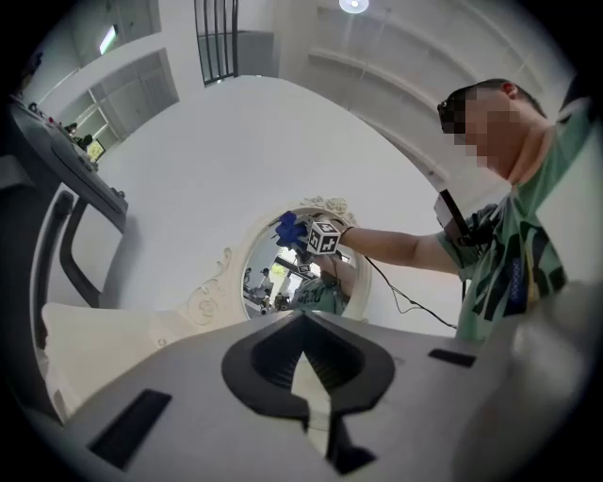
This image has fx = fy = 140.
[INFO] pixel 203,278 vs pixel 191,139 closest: Pixel 203,278.
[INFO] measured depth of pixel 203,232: 20.0 inches.
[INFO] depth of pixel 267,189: 24.4 inches.
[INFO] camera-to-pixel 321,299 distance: 21.4 inches.
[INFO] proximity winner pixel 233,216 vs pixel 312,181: Pixel 233,216.
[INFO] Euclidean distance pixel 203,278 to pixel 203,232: 7.2 inches.
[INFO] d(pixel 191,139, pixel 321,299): 47.8 inches.
